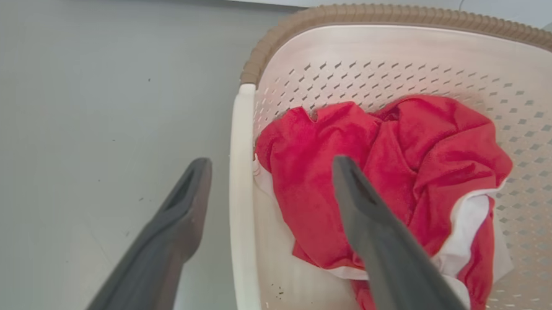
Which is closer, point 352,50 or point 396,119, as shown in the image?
point 352,50

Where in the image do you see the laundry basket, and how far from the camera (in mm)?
(420, 15), 210 mm

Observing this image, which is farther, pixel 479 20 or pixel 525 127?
pixel 525 127

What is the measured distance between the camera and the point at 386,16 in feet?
0.68

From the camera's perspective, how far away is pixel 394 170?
10.28 inches

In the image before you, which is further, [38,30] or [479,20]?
[38,30]

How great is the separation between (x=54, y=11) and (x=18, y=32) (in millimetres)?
42

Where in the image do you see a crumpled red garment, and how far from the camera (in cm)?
[408,155], 26.2 cm

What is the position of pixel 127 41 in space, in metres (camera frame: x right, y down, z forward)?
(-0.162, -0.124, 0.326)

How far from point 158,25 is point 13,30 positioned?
0.14 metres

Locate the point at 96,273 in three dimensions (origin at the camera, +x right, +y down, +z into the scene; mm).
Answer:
(-159, 104, 271)

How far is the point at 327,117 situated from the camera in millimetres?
278

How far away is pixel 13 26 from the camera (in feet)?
1.00

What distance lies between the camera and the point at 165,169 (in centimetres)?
30.2

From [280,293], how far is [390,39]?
22.6 centimetres

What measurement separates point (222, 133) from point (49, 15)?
0.740ft

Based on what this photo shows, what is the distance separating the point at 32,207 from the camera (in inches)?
10.70

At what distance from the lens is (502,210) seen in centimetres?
29.7

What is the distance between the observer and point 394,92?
28.1 centimetres
